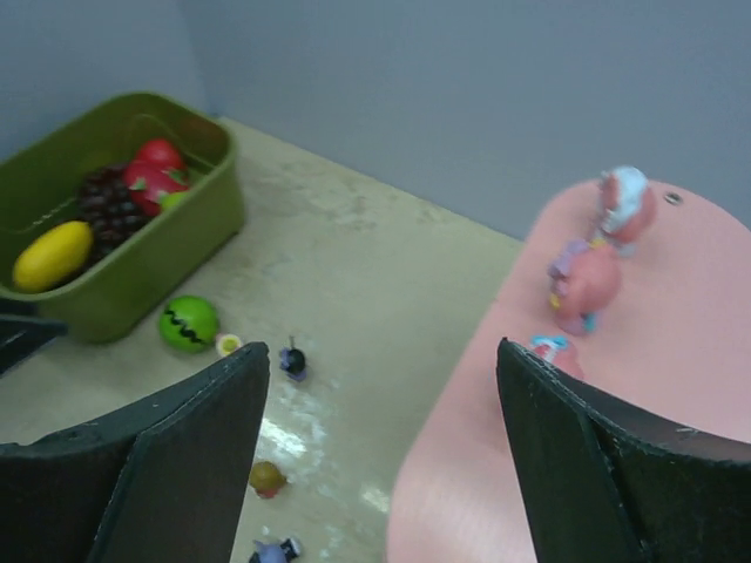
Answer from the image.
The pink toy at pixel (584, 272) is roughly 40 mm across.
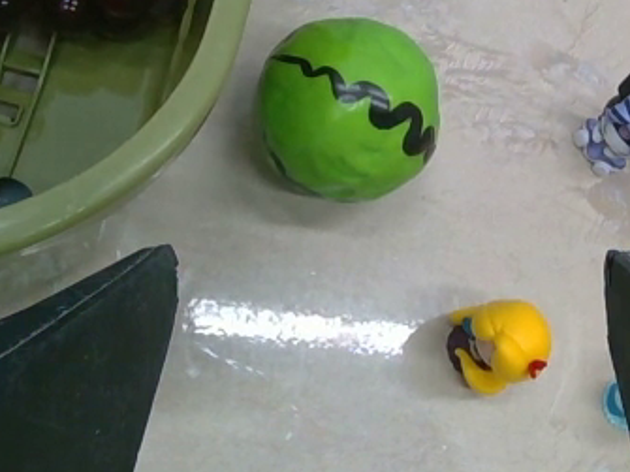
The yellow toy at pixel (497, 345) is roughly 34 mm across.
